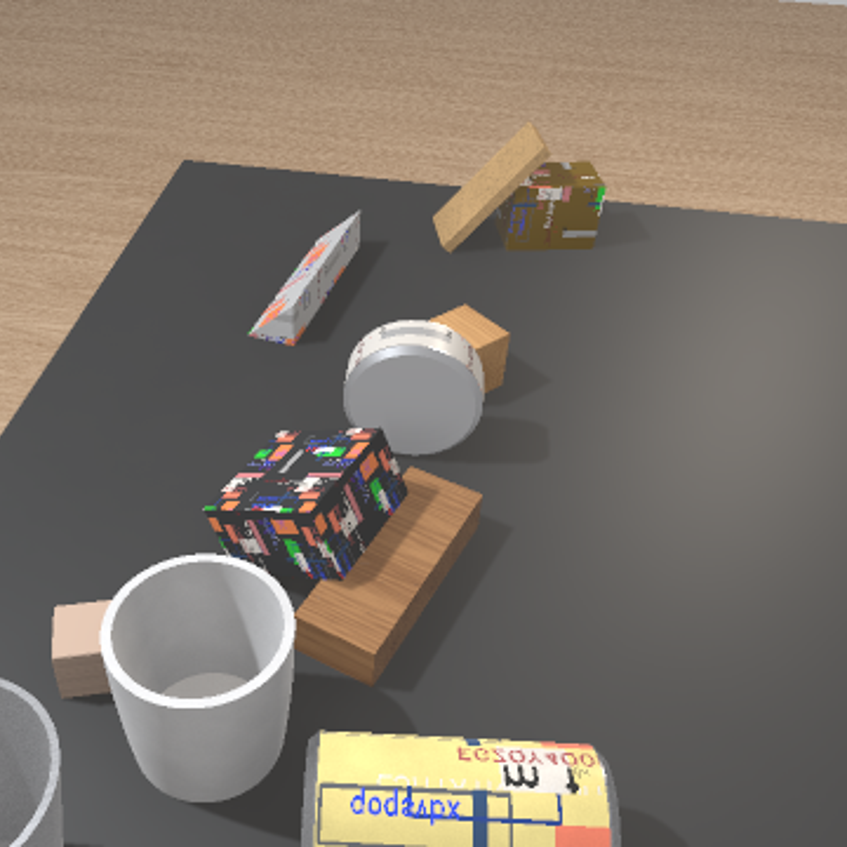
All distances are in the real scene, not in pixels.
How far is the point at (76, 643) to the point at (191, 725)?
101 mm.
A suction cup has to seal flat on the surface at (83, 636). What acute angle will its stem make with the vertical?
0°.
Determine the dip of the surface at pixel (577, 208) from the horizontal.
90°.
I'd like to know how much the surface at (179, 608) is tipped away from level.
87°.
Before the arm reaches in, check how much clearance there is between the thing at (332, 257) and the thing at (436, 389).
92 mm.
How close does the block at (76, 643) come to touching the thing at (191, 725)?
10 mm.
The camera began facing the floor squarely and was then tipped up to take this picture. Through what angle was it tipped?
50°.
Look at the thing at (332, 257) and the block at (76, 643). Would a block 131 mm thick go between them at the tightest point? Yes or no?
Yes.
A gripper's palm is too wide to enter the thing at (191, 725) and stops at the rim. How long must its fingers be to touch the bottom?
77 mm.
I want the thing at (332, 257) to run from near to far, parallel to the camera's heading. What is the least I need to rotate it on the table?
12°.
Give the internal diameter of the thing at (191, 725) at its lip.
73 mm.
